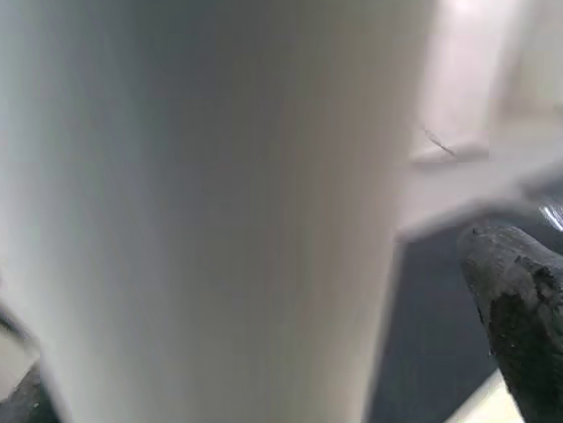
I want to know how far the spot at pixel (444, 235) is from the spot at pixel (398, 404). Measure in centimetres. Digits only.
19.0
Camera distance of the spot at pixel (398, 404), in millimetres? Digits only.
252
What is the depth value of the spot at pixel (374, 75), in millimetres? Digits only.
40
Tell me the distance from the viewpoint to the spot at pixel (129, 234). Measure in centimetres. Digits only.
4.3
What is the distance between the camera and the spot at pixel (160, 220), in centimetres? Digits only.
4.2
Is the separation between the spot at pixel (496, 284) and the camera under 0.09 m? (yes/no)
yes
